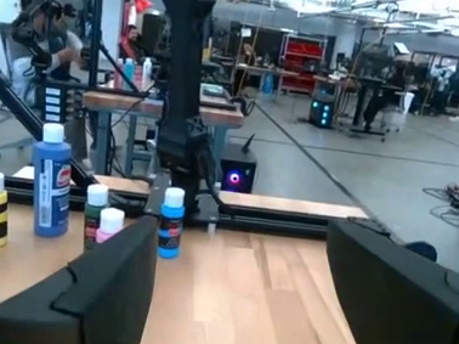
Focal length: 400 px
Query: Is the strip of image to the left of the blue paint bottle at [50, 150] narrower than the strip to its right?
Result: Yes
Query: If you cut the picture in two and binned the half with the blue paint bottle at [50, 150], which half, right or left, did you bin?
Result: Left
